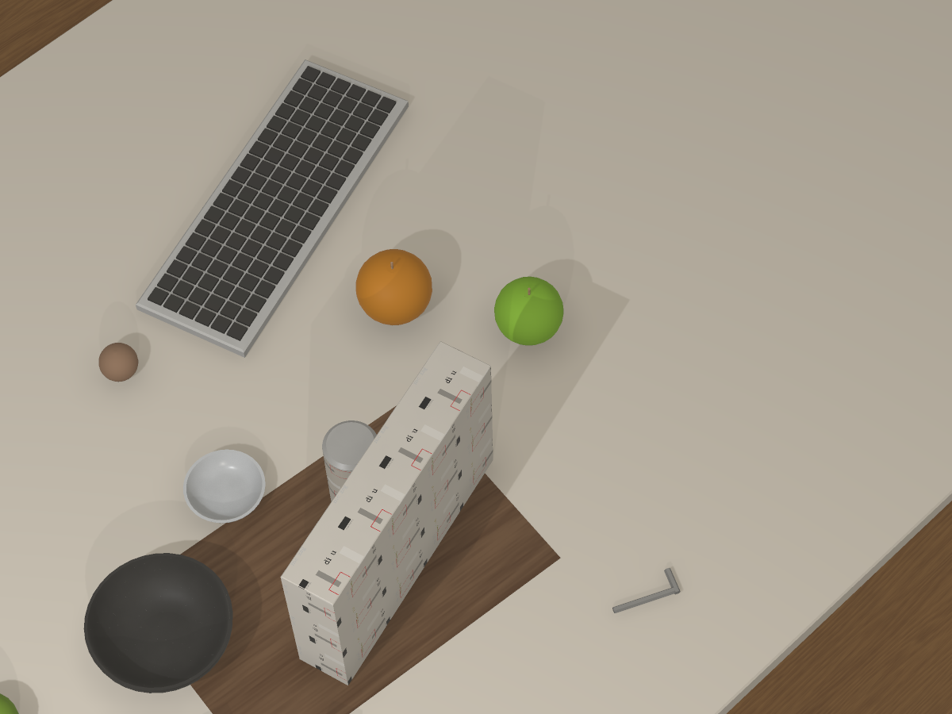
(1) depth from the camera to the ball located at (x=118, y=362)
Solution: 2.13 metres
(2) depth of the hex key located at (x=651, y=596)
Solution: 2.02 metres
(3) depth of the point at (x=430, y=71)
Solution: 2.36 metres
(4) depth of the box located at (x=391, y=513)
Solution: 1.87 metres
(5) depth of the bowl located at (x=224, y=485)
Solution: 2.09 metres
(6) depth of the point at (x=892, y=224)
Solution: 2.24 metres
